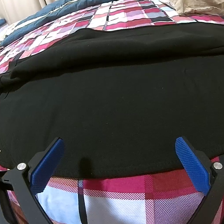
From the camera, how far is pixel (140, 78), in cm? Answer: 17.1
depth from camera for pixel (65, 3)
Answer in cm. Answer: 64.0
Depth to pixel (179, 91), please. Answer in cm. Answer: 14.5
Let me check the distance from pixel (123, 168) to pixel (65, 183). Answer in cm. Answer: 6.4
